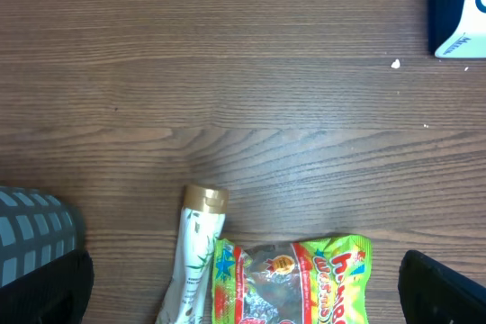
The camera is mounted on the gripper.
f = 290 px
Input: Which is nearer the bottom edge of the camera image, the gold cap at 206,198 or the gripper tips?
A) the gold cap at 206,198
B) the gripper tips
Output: B
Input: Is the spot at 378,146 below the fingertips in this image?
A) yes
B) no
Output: B
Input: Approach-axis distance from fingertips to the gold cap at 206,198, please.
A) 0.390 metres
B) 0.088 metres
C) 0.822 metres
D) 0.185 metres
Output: D
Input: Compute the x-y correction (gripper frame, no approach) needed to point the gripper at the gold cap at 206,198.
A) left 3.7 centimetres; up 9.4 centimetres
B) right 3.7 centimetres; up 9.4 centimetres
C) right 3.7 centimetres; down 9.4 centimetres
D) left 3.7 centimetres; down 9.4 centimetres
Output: D
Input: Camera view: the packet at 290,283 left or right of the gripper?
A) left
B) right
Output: B
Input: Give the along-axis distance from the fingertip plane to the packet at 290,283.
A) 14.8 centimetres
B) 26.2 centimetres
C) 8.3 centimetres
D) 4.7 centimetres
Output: A
